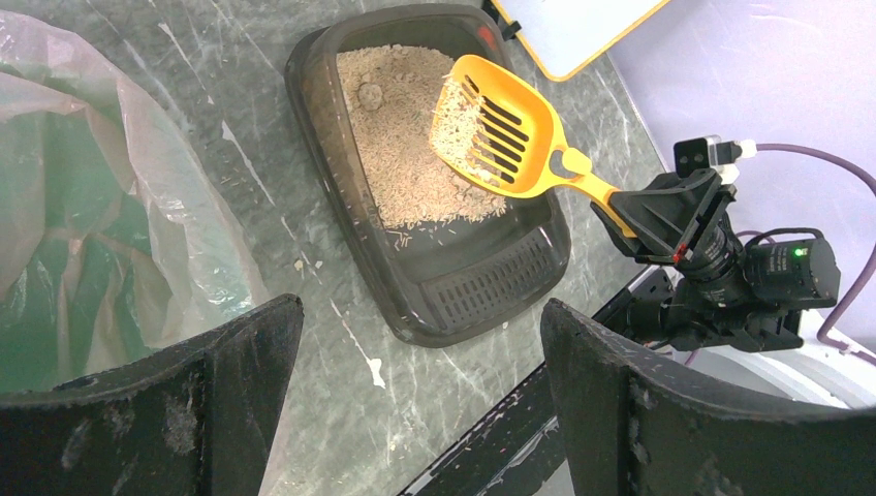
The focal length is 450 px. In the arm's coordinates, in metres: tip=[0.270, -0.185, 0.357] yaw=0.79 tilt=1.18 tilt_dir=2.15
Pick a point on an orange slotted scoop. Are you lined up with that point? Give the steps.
Orange slotted scoop: at (497, 134)
Going straight down, the gripper lands at: (280, 338)
Error right in the picture ≈ 0.140 m
Error up in the picture ≈ 0.170 m
Picture right, in the arm's axes = (cos(yaw), sin(yaw)) = (cos(0.79), sin(0.79)) = (0.704, 0.710)
Picture up, in the arm's axes = (-sin(yaw), cos(yaw)) = (-0.710, 0.704)
Move = error right * picture right + error up * picture up = 0.140 * (0.704, 0.710) + 0.170 * (-0.710, 0.704) = (-0.022, 0.219) m
Target = tip + move = (0.270, -0.185) + (-0.022, 0.219) = (0.248, 0.034) m
Length of the move = sqrt((-0.022)^2 + 0.219^2) = 0.220 m
Lined up (within 0.02 m)? 0.220 >= 0.02, so no
